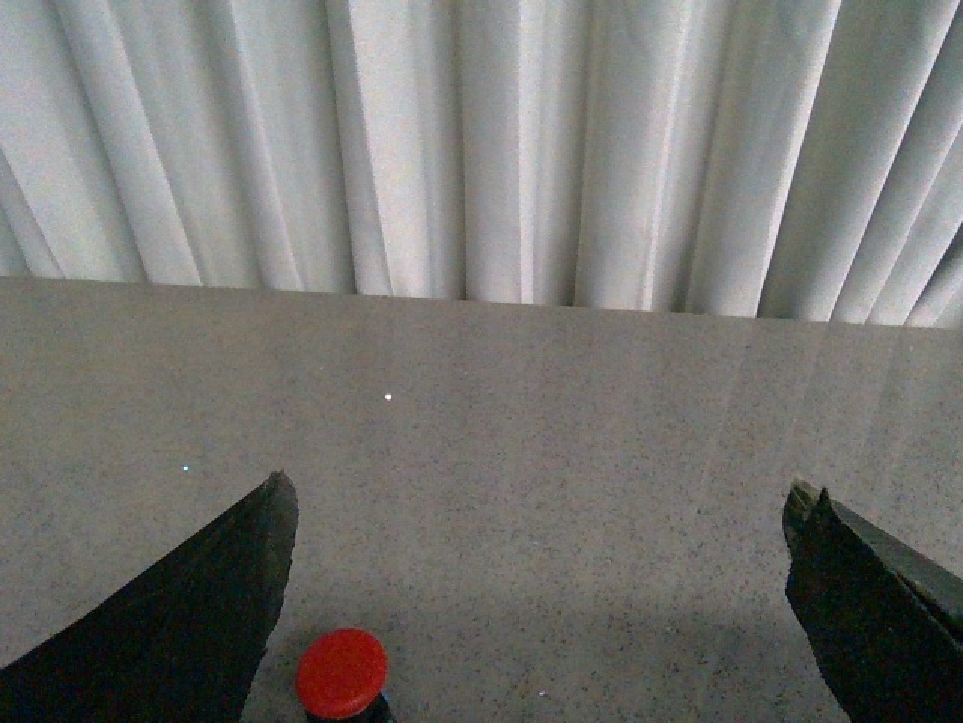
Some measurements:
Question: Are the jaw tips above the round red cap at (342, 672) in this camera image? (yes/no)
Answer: Yes.

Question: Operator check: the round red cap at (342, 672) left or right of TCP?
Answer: Left.

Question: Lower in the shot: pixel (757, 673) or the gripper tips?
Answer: Pixel (757, 673).

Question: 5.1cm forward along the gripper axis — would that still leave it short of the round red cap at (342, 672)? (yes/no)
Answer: Yes.

